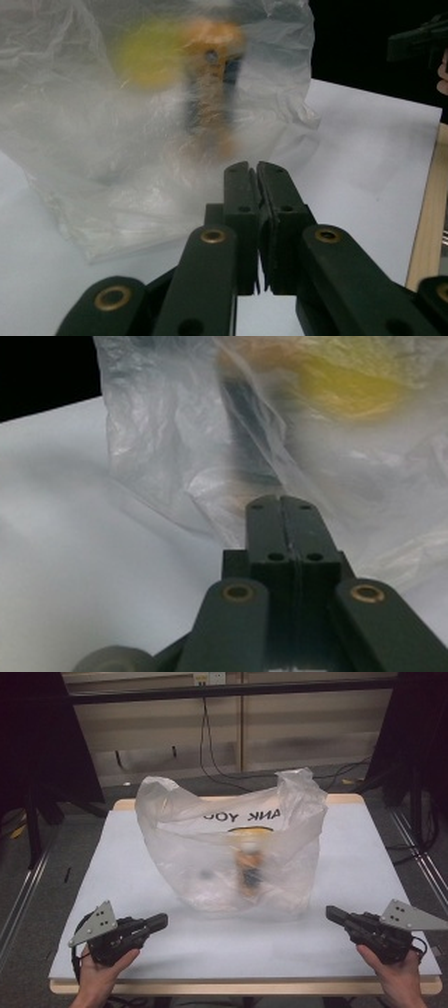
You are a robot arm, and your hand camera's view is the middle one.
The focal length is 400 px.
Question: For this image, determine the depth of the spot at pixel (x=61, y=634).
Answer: That's 23.8 centimetres.

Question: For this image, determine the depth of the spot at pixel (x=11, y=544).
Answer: That's 32.1 centimetres.

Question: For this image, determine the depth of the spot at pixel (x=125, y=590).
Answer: That's 26.3 centimetres.

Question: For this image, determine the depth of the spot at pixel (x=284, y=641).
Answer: That's 8.1 centimetres.

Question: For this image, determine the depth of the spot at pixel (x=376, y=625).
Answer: That's 6.1 centimetres.

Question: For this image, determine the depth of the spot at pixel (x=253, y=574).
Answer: That's 8.3 centimetres.

